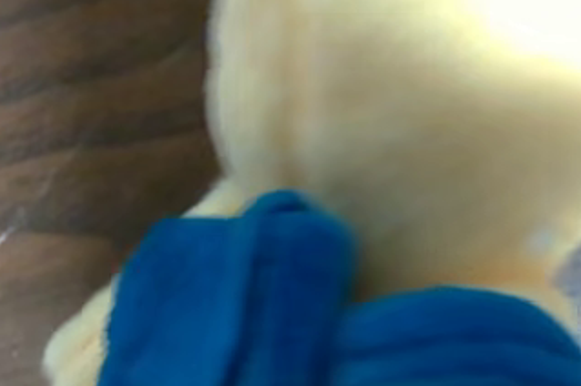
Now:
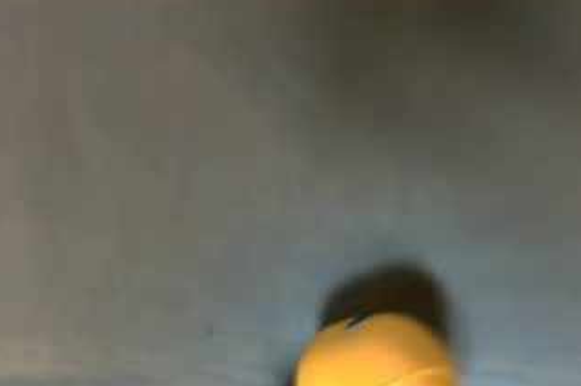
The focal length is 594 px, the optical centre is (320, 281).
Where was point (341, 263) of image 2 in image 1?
out of view
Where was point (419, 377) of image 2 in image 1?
out of view
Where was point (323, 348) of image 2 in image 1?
out of view
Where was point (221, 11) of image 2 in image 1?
out of view
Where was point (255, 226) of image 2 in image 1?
out of view
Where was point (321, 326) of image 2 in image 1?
out of view
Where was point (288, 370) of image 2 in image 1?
out of view
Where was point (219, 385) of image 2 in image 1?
out of view
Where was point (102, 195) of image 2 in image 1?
out of view
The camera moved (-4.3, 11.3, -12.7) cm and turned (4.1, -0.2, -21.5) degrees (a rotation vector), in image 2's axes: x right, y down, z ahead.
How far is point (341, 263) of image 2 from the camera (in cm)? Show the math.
Match in image 1: out of view, so can't triangulate
Estimated depth ≈ 26.0 cm
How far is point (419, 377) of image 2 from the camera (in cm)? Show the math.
Match in image 1: out of view, so can't triangulate
Estimated depth ≈ 20.2 cm
